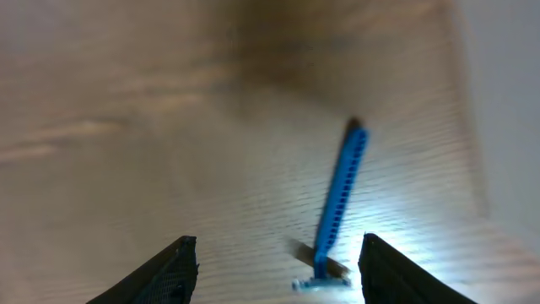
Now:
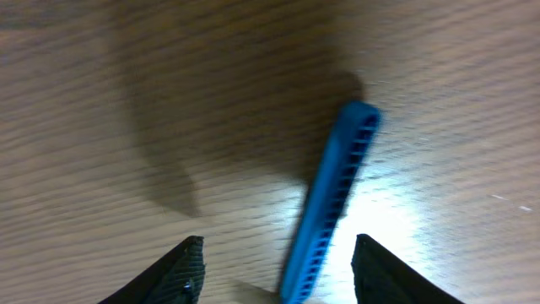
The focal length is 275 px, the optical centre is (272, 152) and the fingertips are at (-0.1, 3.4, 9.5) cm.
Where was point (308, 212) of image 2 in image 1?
[331, 193]
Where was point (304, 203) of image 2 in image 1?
[330, 186]
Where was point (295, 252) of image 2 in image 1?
[324, 219]
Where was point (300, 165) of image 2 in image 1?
[327, 163]
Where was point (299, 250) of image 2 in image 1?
[326, 218]
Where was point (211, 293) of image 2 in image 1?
[274, 245]
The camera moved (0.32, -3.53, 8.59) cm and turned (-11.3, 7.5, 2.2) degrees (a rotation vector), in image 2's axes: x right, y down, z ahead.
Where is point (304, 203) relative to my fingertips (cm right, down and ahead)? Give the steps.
Match in image 1: (330, 186)
Lens distortion: small
Corrected for the turn = (330, 186) rotated by (11.3, -7.5, -2.2) degrees = (293, 130)
Parallax in y = 130 - 203 = -73 px
Pixels from centre = 130 - 152 = -22 px
Depth = (focal length * move down - pixels from centre * move ahead) / parallax = (275 * (-3.53) - (-22) * 8.59) / (-73) = (-970.75 - (-188.98)) / (-73) = -781.77 / (-73) = 10.7 cm
Right of the camera = (x - centre x) * depth / focal length = (304 - 272) * 10.7 / 275 = 1.2 cm
Down from the camera = (y - centre y) * depth / focal length = (203 - 152) * 10.7 / 275 = 2.0 cm
Offset = (right, down, depth) - fingertips = (1.2, 2.0, 10.7) - (-0.1, 3.4, 9.5) = (1.3, -1.4, 1.2) cm
Between the fingers? no
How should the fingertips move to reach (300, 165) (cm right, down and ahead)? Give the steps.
Match in image 1: (327, 163)
Lens distortion: small
Corrected for the turn = (327, 163) rotated by (11.3, -7.5, -2.2) degrees = (290, 107)
Parallax in y = 107 - 165 = -58 px
Pixels from centre = 107 - 152 = -45 px
Depth = (focal length * move down - pixels from centre * move ahead) / parallax = (275 * (-3.53) - (-45) * 8.59) / (-58) = (-970.75 - (-386.55)) / (-58) = -584.2 / (-58) = 10.1 cm
Right of the camera = (x - centre x) * depth / focal length = (300 - 272) * 10.1 / 275 = 1.0 cm
Down from the camera = (y - centre y) * depth / focal length = (165 - 152) * 10.1 / 275 = 0.5 cm
Offset = (right, down, depth) - fingertips = (1.0, 0.5, 10.1) - (-0.1, 3.4, 9.5) = (1.1, -2.9, 0.6) cm
Between the fingers? no
